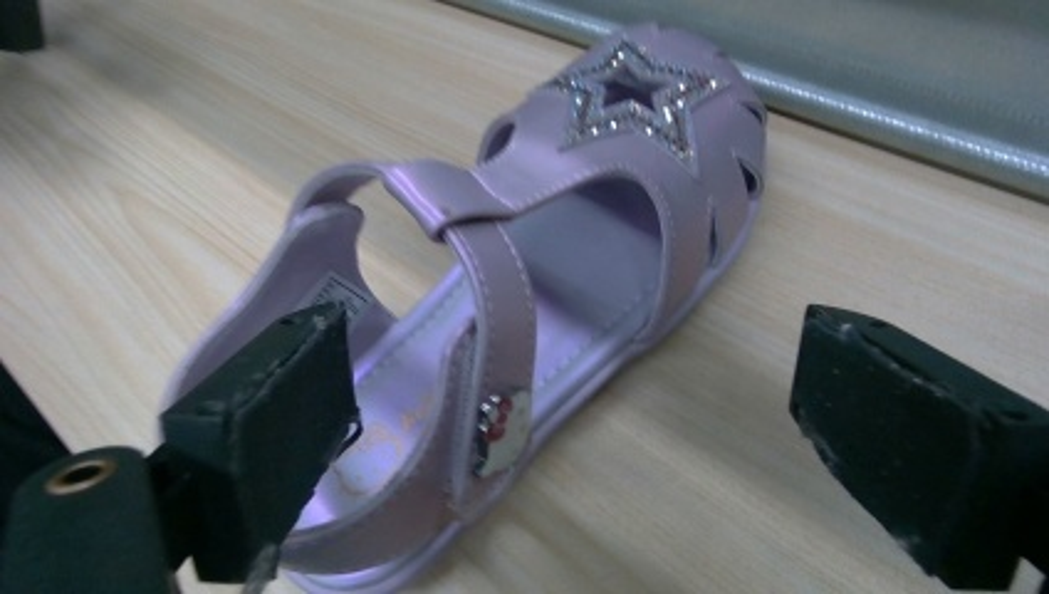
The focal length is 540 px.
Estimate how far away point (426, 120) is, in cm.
20.3
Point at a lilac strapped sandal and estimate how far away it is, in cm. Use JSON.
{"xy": [595, 216], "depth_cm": 15.1}
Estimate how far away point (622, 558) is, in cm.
12.6
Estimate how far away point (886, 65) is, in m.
0.17
